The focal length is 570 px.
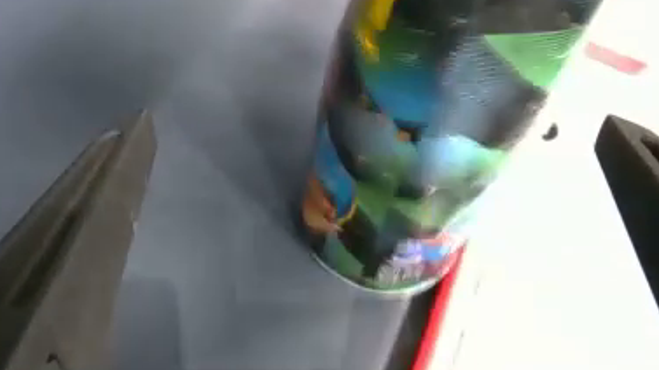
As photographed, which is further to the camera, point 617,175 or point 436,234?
point 436,234

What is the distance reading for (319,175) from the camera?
0.595 feet

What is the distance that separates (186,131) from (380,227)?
0.362 feet

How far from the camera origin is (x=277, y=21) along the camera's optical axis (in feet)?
0.94

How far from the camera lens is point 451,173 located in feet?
0.48

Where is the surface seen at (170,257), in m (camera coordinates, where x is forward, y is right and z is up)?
(0.215, -0.059, -0.027)

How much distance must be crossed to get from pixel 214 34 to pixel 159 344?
151mm

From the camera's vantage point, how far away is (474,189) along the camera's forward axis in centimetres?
15.7

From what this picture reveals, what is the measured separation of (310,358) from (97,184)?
0.397ft

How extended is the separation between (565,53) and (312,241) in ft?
0.40

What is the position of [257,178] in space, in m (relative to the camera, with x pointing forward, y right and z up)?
(0.236, -0.029, 0.002)

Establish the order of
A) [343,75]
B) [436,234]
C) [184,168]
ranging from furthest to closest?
1. [184,168]
2. [436,234]
3. [343,75]

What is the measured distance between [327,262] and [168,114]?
98mm

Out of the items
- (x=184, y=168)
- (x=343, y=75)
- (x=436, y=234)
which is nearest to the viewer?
(x=343, y=75)

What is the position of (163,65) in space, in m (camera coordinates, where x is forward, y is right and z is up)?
(0.264, -0.077, 0.056)

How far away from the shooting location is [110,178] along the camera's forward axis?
0.338 feet

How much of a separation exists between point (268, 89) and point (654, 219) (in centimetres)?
18.5

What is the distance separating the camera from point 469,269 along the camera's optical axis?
0.23 m

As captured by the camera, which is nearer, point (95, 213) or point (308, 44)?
point (95, 213)

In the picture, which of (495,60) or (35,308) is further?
(495,60)

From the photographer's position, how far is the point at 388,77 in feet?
0.42

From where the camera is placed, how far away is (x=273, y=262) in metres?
0.22

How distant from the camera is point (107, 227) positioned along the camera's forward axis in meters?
0.10
